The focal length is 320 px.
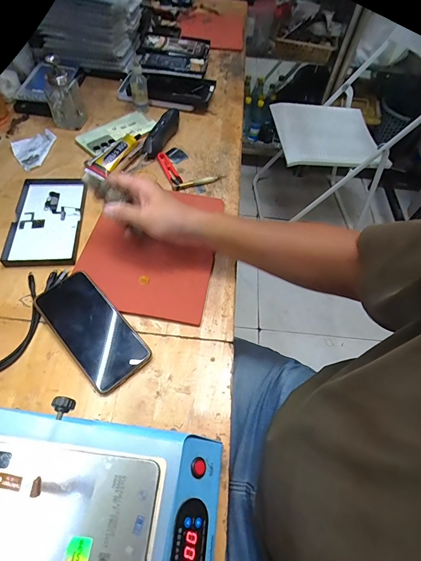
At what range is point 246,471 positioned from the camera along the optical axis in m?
0.521

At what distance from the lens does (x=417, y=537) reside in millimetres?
217

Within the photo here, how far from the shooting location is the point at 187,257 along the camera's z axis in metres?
0.482

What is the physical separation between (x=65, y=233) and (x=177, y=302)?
215 mm

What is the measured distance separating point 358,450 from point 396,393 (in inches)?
2.59

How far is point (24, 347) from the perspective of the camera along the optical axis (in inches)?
16.04

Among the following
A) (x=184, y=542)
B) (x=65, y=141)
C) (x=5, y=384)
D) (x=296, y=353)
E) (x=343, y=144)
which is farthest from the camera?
(x=296, y=353)

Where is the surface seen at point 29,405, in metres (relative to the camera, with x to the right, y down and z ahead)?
(-0.213, 0.147, 0.371)

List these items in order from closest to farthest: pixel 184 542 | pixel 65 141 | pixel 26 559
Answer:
pixel 26 559 < pixel 184 542 < pixel 65 141

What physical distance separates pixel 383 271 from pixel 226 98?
56.1 cm

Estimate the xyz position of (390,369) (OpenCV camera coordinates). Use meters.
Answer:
(0.161, 0.080, 0.283)

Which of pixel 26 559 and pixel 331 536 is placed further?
pixel 331 536

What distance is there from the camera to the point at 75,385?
38.6 cm

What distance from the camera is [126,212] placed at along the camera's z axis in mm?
411

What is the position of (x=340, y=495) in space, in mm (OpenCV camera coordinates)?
(121, 200, 294)

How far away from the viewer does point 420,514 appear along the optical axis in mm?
219

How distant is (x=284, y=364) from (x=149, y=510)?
42.7 cm

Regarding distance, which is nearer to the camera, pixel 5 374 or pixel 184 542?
pixel 184 542

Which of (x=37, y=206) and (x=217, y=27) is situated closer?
(x=37, y=206)

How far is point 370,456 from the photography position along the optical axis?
272mm

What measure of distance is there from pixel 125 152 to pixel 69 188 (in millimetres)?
124

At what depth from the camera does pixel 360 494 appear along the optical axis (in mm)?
273

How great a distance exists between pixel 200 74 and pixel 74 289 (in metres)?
0.563
